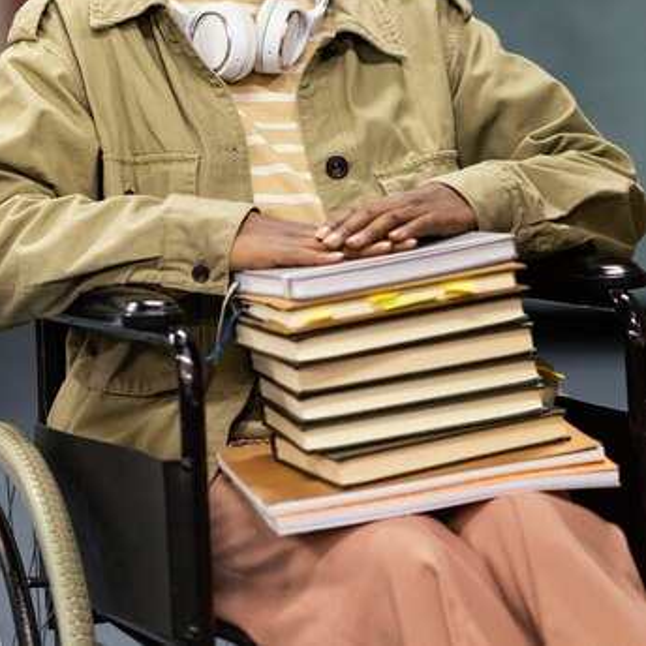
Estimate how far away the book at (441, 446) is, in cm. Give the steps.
Opposite edges: (277, 460), (570, 433)
Physical size ~ 22.2 cm
Size in pixels = sqrt((570 - 277)**2 + (460 - 433)**2) = 294 px
Focal length ~ 4800 px
Distance = focal length * physical size / size in pixels = 4800 * 22.2 / 294 = 362.4 cm
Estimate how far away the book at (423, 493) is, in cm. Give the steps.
Opposite edges: (239, 490), (619, 470)
Physical size ~ 28.7 cm
Size in pixels = sqrt((619 - 239)**2 + (490 - 470)**2) = 381 px
Distance = focal length * physical size / size in pixels = 4800 * 28.7 / 381 = 361.6 cm
